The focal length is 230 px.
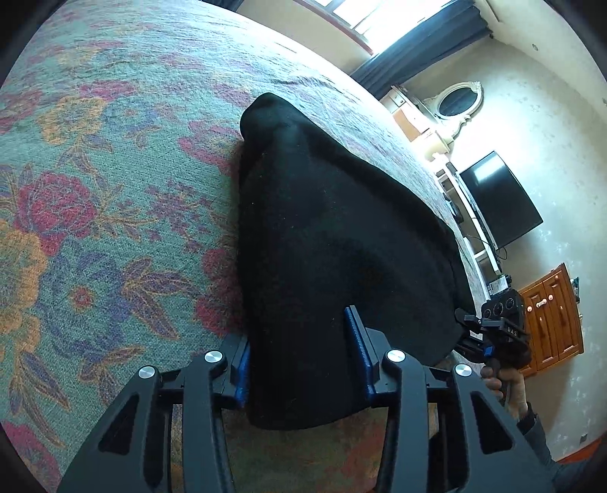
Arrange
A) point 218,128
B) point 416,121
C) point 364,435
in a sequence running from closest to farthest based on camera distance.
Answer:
point 364,435, point 218,128, point 416,121

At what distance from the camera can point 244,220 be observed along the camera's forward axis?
129 mm

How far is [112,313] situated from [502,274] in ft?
6.217

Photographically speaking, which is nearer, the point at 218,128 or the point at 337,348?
the point at 337,348

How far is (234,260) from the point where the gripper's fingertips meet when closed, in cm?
5.1

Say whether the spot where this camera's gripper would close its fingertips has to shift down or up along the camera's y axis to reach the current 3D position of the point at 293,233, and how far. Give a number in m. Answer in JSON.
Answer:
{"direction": "up", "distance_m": 0.045}

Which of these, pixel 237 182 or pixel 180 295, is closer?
pixel 180 295

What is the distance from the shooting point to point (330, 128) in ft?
1.172

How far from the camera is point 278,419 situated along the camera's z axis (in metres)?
0.085

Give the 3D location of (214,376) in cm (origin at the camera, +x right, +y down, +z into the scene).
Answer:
(-3.0, 4.1, 6.7)

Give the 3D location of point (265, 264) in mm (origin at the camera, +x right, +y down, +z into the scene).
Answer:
(-19, 5, 109)

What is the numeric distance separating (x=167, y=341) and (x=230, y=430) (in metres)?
0.052

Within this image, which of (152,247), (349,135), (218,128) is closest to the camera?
(152,247)

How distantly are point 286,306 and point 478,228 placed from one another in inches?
73.49

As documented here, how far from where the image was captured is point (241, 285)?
120 millimetres

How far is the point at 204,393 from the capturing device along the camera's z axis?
5.6cm

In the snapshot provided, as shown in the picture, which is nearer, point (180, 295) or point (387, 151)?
point (180, 295)

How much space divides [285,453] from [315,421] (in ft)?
0.109

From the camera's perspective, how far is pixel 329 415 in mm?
92

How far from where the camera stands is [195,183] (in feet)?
0.453

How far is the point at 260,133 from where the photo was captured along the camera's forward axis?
0.161 meters

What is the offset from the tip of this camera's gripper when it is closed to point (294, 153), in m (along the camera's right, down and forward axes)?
(-0.007, -0.107, 0.027)

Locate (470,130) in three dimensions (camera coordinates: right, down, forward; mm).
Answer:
(1768, -1305, 1755)

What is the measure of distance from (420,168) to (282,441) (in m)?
1.018

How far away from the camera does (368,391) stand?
2.54 inches

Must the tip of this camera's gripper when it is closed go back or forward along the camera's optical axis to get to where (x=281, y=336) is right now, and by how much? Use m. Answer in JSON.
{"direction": "back", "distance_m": 0.034}
